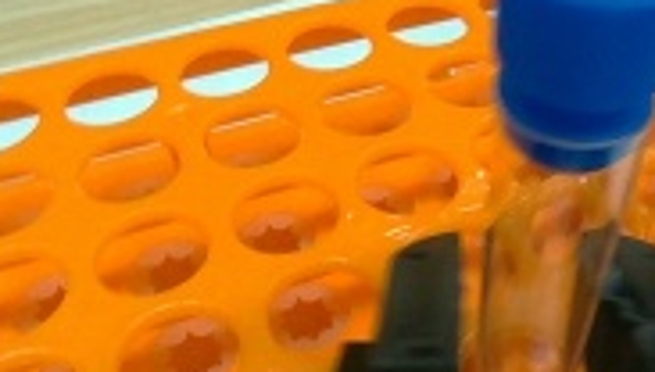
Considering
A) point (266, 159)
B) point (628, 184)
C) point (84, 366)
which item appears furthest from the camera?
point (266, 159)

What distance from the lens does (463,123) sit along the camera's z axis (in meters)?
0.150

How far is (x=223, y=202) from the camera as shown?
140mm

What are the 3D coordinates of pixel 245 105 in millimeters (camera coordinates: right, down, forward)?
(-15, -15, 161)

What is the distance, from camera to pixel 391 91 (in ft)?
0.528

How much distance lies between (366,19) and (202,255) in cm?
7.1

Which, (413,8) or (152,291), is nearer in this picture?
(152,291)

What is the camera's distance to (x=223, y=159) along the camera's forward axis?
0.510 feet

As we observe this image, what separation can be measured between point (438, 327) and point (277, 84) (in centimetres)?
9.5

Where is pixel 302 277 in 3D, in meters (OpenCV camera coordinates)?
(-0.004, 0.015, 0.126)

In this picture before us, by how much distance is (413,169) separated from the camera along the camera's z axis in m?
0.143

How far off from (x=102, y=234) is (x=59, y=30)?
0.201 meters

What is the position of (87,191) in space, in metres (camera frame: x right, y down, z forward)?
(-0.042, 0.001, 0.148)

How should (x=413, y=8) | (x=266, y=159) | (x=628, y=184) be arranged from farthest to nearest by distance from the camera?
(x=413, y=8) > (x=266, y=159) > (x=628, y=184)

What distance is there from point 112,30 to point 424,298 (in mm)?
256

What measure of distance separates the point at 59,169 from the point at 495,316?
99mm

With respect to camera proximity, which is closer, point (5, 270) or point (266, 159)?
point (5, 270)

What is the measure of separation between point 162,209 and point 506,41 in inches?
3.83

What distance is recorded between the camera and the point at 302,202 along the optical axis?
13.9cm

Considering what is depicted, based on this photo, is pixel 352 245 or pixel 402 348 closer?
pixel 402 348

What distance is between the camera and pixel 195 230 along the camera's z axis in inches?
5.40

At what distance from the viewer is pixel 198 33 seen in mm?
178

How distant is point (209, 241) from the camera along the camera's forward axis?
0.441 ft
